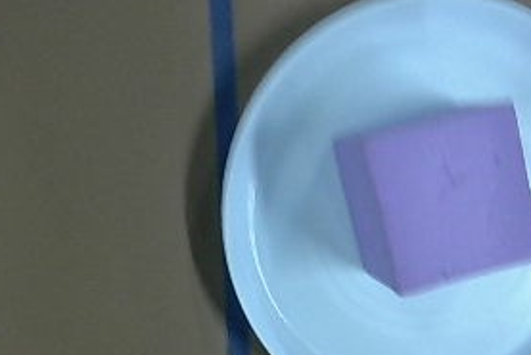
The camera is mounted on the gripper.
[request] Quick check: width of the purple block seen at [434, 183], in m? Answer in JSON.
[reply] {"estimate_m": 0.07}
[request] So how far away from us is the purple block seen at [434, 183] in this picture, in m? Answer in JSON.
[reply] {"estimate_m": 0.33}
